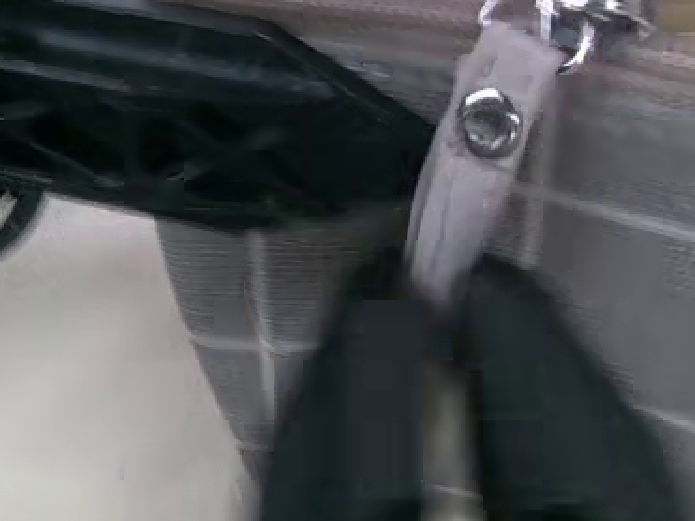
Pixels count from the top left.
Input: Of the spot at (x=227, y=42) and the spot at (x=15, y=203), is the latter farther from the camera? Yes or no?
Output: Yes.
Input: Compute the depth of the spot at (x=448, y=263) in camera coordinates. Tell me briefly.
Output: The range from the camera to the spot at (x=448, y=263) is 8.6 cm.
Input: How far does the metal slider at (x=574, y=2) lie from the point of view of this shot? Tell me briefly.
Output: From where the picture was taken, the metal slider at (x=574, y=2) is about 7.9 cm away.
